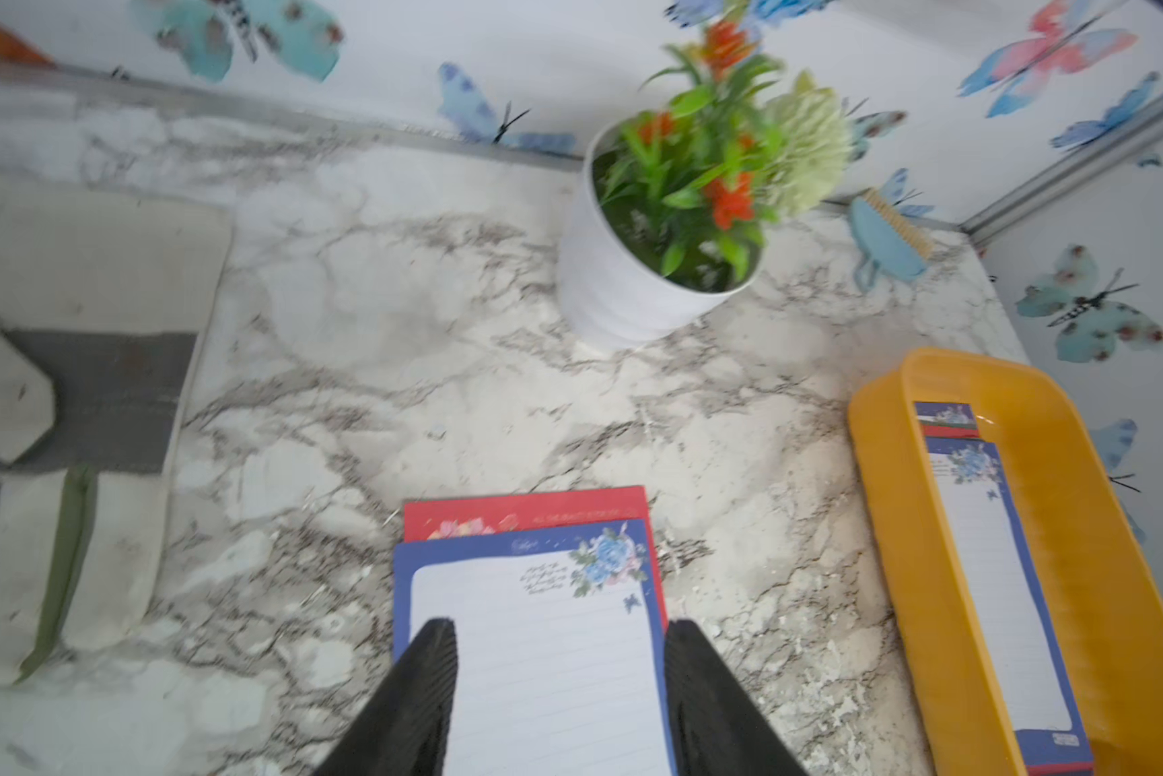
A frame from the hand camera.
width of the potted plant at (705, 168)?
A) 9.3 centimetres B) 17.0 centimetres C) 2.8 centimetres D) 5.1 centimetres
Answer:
B
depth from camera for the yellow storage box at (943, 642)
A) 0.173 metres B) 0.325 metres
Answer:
B
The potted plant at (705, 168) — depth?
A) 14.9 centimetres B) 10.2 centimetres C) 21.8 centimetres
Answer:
C
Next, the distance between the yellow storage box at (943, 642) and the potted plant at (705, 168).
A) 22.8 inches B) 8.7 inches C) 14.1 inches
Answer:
C
